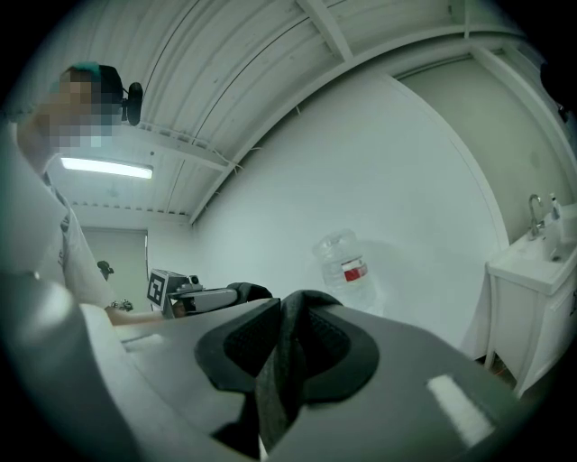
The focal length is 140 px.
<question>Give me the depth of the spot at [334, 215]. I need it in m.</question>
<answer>roughly 0.965 m</answer>
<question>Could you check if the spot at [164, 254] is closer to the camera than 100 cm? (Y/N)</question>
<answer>N</answer>
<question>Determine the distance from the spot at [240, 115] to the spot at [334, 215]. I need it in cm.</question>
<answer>roughly 149.5 cm</answer>
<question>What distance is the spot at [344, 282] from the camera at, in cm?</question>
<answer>roughly 63.5 cm</answer>
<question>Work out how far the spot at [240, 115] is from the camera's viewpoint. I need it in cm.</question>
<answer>roughly 121.3 cm</answer>
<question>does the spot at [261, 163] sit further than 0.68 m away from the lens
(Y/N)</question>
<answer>Y</answer>
